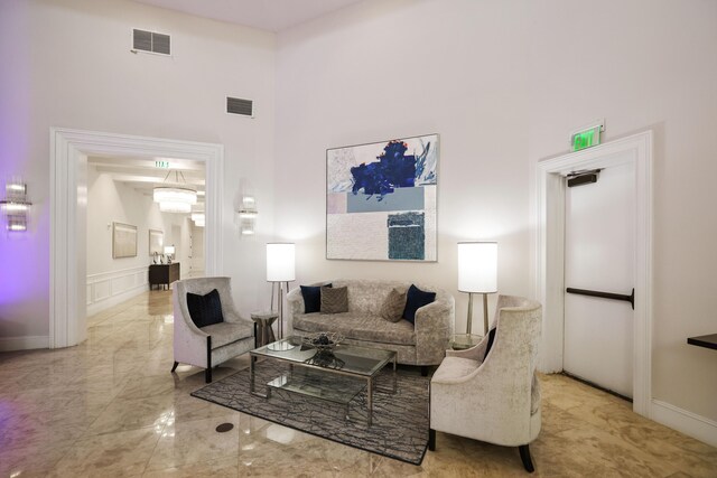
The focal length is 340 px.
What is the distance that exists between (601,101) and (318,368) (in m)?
3.34

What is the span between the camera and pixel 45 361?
3922 millimetres

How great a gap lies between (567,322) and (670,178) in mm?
1738

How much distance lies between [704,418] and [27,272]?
6903 mm

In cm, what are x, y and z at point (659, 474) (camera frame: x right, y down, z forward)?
(178, 139, 202)

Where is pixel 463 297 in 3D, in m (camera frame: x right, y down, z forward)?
(1.26, 0.70, 4.11)

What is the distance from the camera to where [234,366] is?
377 cm

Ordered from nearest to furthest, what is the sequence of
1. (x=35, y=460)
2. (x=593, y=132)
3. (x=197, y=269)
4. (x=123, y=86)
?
(x=35, y=460)
(x=593, y=132)
(x=123, y=86)
(x=197, y=269)

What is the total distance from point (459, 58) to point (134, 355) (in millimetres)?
5325

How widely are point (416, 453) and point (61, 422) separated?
2645 millimetres

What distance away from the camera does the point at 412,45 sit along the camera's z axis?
4.47 metres

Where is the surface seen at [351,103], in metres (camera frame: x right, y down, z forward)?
(-0.10, -1.93, 4.86)

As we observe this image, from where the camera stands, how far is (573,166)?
3.28 meters

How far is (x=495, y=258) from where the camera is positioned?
3.53m

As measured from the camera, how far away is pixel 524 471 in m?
2.05

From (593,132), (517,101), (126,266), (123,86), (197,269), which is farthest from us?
(197,269)

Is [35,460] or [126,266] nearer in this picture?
[35,460]

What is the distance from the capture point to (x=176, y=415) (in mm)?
2670

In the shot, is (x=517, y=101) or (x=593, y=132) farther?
(x=517, y=101)

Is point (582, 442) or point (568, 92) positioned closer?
point (582, 442)

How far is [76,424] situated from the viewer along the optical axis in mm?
2543

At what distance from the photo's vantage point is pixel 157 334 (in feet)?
16.6

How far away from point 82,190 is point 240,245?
219 cm
